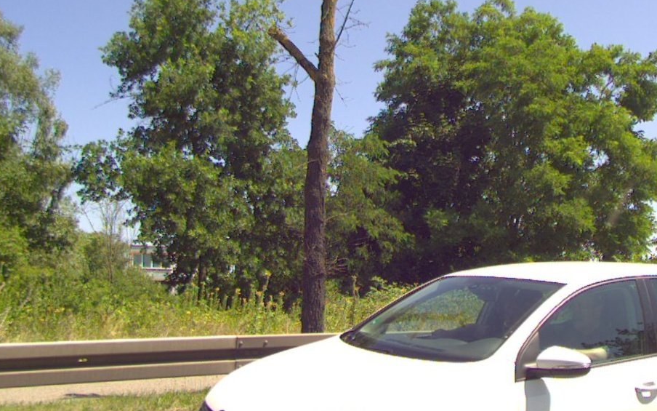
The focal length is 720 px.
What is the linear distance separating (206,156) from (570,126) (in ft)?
40.8

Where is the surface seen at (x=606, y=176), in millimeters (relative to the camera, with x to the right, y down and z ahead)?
(9393, -947, 23847)

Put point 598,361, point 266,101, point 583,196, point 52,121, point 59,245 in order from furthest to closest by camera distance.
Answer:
point 52,121, point 59,245, point 583,196, point 266,101, point 598,361

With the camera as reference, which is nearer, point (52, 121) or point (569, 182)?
point (569, 182)

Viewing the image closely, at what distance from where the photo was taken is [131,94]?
66.3 feet

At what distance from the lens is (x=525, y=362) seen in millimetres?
3674

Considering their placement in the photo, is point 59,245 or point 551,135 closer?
point 551,135

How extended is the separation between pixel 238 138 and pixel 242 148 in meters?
0.65

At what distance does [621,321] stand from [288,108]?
17719 millimetres

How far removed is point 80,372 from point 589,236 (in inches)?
897

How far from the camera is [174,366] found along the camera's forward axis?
18.5 ft

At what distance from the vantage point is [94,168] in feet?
60.7

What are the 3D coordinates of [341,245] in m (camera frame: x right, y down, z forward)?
(0.44, 1.24, 22.82)

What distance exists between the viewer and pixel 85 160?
1845cm

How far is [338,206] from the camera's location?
22.6 meters

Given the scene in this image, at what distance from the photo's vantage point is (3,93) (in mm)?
28406

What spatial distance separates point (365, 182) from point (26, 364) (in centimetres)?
1837

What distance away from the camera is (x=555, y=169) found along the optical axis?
2108cm

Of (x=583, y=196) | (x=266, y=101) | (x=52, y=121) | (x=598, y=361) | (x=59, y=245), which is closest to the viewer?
(x=598, y=361)

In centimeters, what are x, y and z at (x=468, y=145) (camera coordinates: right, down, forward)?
(494, -202, 2511)

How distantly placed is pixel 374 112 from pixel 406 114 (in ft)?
15.7

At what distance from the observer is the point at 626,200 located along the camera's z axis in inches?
957

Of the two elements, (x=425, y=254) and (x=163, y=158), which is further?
(x=425, y=254)
